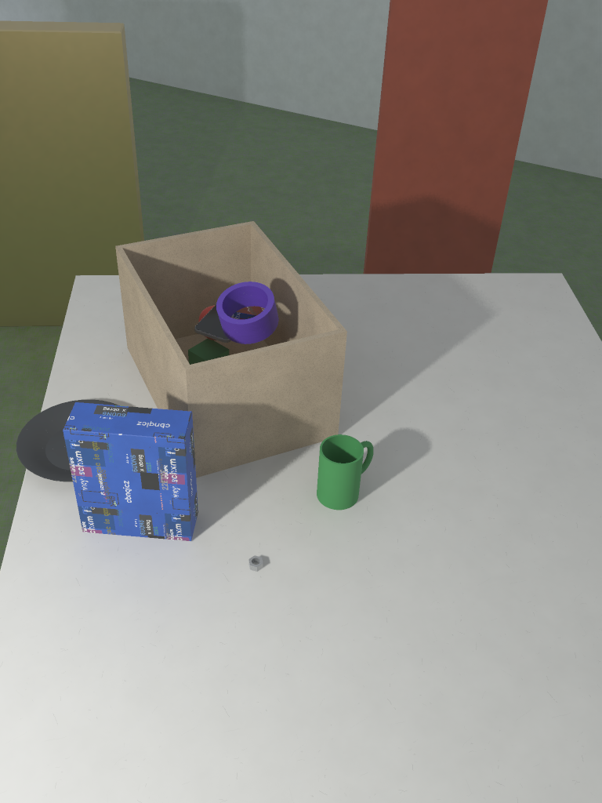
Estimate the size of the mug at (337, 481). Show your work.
Physical size ≈ 11.5 cm
Edge pixels: (330, 507), (350, 436)
Apparent size = sqrt((350 - 330)^2 + (507 - 436)^2) = 74 px
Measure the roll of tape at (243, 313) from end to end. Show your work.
Physical size ≈ 9.2 cm
Edge pixels: (220, 320), (275, 304)
Apparent size = sqrt((275 - 220)^2 + (320 - 304)^2) = 57 px
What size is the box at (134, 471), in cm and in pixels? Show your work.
Physical size ≈ 17.3 cm
Edge pixels: (70, 466), (195, 476)
Apparent size = sqrt((195 - 70)^2 + (476 - 466)^2) = 125 px
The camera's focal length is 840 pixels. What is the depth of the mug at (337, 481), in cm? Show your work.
Depth = focal length * physical size / apparent size = 840 * 11.5 / 74 = 130.5 cm
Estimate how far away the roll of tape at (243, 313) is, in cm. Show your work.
Depth = focal length * physical size / apparent size = 840 * 9.2 / 57 = 135.6 cm
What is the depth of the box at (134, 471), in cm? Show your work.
Depth = focal length * physical size / apparent size = 840 * 17.3 / 125 = 116.3 cm
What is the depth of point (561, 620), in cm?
116.2
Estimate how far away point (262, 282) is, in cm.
156.2
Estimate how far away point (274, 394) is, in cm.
130.9
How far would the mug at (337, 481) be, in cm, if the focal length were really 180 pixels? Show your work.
Depth = focal length * physical size / apparent size = 180 * 11.5 / 74 = 28.0 cm
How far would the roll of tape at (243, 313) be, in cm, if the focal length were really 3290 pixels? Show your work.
Depth = focal length * physical size / apparent size = 3290 * 9.2 / 57 = 531.0 cm
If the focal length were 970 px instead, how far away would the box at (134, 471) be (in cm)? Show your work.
Depth = focal length * physical size / apparent size = 970 * 17.3 / 125 = 134.2 cm
